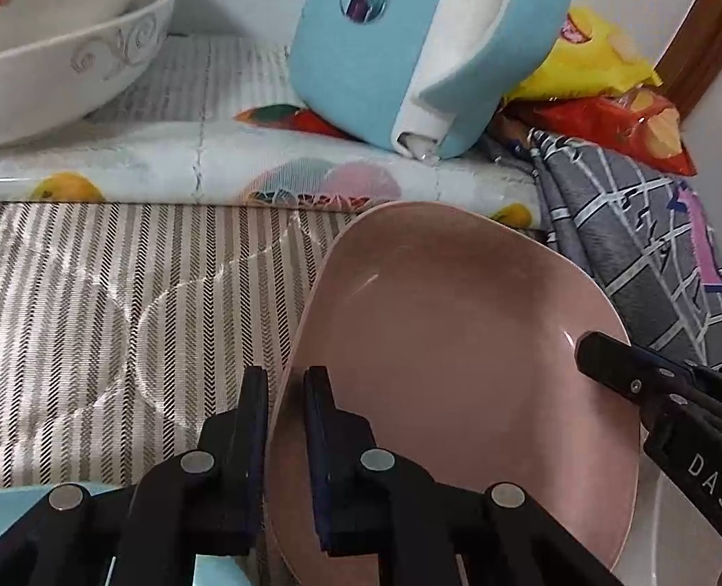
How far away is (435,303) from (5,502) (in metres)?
0.168

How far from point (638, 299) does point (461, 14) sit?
174mm

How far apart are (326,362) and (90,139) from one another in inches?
6.32

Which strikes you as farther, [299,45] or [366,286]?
[299,45]

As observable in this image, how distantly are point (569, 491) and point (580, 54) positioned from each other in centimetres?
31.8

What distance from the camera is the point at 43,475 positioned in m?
0.112

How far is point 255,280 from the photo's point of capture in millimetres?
185

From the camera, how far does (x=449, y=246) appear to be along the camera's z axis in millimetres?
163

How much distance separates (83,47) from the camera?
0.396 ft

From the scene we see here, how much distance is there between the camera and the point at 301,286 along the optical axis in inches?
7.61

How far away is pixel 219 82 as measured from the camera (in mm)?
249

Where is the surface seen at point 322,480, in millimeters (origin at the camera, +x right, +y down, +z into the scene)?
(-6, 36, 77)

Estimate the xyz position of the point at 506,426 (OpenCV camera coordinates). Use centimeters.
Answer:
(6.1, 5.4, 16.0)

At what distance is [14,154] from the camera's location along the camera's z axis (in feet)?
0.467

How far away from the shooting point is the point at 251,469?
0.077 meters

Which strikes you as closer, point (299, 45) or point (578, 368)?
point (578, 368)

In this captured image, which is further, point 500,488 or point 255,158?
point 255,158
